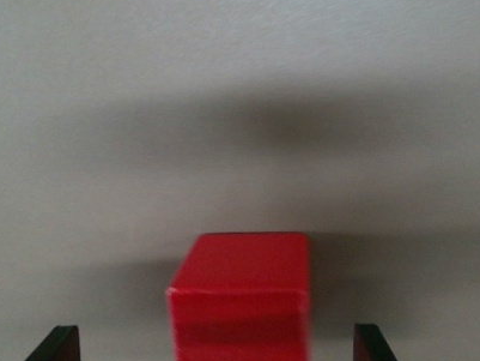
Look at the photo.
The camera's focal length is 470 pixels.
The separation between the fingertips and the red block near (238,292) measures 19 millimetres.
